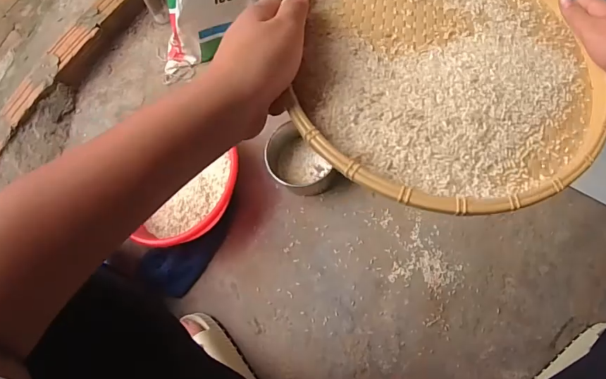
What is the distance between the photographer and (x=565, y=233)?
63.8cm

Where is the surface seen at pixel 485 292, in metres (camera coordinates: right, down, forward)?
(0.286, 0.171, 0.643)

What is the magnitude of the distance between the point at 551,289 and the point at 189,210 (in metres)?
0.63

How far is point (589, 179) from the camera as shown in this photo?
24.82 inches

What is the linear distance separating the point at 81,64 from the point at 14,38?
39.9 centimetres

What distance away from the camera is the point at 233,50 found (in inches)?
10.21

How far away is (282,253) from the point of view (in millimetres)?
728

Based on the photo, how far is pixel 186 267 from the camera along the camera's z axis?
73.2 centimetres

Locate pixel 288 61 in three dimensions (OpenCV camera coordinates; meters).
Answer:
(-0.011, -0.083, 0.276)

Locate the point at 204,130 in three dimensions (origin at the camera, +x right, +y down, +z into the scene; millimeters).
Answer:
(-56, -32, 239)

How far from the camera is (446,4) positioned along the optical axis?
1.072 feet

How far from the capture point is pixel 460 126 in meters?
0.28

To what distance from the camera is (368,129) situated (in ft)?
0.93

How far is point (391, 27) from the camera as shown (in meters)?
0.32
